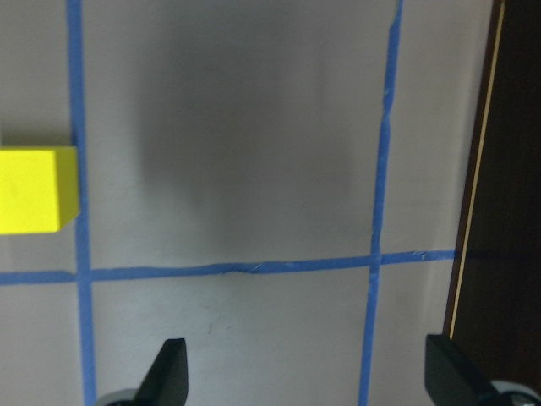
<question>which way to nudge the arm for the block, left or right</question>
<answer>left</answer>
<question>Project the fingertip-to-block vector onto the approach axis: how long is it? Use inches. Number only.</question>
<answer>3</answer>
